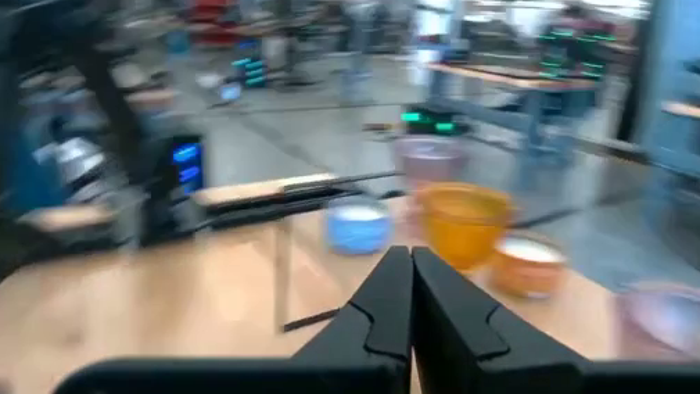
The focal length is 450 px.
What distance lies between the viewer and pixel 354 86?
548.7 cm

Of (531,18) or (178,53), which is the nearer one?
(531,18)

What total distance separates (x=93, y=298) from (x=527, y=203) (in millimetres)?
3161

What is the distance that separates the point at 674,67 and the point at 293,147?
10.546 feet

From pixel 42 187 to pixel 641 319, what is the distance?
4.939 ft

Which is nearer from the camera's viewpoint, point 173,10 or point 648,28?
point 648,28

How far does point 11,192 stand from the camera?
391 millimetres

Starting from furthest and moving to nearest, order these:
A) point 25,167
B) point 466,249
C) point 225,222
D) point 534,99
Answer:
point 534,99 > point 25,167 > point 225,222 > point 466,249

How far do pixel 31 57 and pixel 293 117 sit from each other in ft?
15.10

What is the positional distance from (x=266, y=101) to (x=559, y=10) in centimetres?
322.4

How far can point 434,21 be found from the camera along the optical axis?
4.51 m

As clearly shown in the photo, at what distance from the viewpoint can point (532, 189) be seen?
353.4 cm

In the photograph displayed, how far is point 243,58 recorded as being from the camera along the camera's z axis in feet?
17.55

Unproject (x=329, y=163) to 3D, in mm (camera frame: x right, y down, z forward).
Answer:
(-163, -274, 3612)

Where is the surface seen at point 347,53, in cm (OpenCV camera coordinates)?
(-3.0, -173.4, 540.9)

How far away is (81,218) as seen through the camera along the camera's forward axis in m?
0.75

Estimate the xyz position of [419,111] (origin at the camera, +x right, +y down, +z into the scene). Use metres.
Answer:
(0.623, -0.767, 4.004)

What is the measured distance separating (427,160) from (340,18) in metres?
5.31

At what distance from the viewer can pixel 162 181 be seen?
68.6 centimetres

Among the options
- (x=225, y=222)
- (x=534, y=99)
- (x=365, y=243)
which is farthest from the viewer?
(x=534, y=99)

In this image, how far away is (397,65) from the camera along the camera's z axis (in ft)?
17.79

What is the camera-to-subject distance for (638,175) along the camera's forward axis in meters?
4.03

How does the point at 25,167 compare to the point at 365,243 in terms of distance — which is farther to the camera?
the point at 25,167
